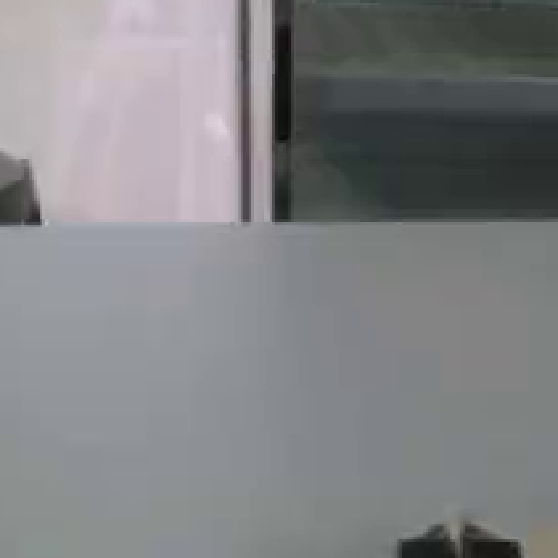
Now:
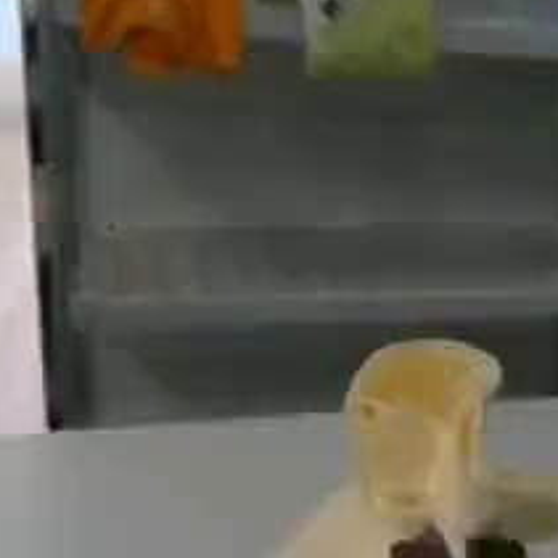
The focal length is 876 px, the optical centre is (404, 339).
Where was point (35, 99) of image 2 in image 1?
out of view
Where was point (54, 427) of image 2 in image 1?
[279, 222]
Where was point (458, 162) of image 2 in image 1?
out of view
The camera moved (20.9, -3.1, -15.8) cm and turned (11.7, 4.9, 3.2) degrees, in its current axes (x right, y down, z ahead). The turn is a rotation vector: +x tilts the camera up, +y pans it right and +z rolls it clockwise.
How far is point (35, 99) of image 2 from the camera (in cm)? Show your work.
In image 1: out of view, so can't triangulate
Depth: about 91.2 cm
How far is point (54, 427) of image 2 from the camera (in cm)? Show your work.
In image 1: (279, 222)
Lens distortion: small
Corrected for the turn = (279, 222) rotated by (-11.7, -4.9, -3.2) degrees = (201, 411)
Parallax in x = 201 - 54 = 147 px
Pixels from centre = 201 - 404 = -203 px
Depth = (focal length * move right - pixels from centre * move ahead) / parallax = (876 * 20.9 - (-203) * (-15.8)) / 147 = (18308.4 - 3207.4) / 147 = 15101 / 147 = 102.7 cm
